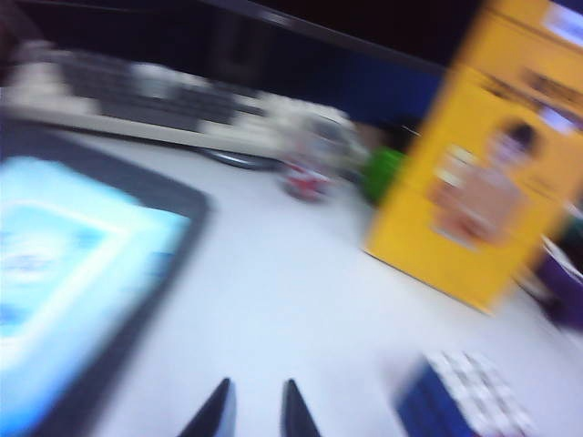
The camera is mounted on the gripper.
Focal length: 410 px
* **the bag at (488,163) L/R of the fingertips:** right
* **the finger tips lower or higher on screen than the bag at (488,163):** lower
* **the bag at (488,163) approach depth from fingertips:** 30.9 cm
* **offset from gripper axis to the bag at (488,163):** 18.6 cm right / 6.5 cm down
